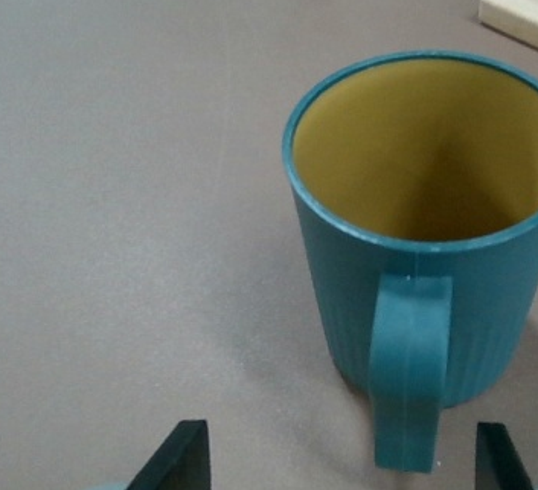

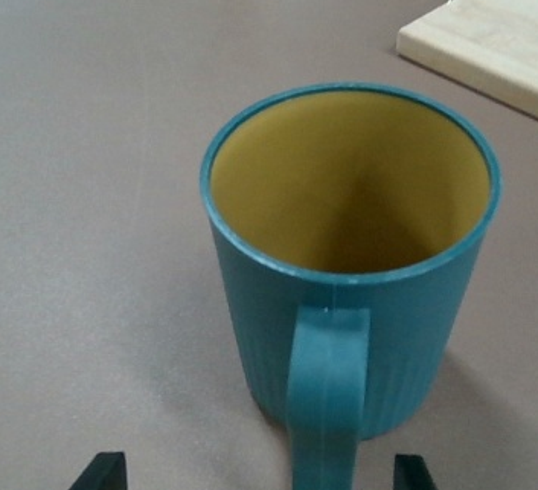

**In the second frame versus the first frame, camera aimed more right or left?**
right

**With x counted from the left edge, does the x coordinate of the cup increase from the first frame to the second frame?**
no

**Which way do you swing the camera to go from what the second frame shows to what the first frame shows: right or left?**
left

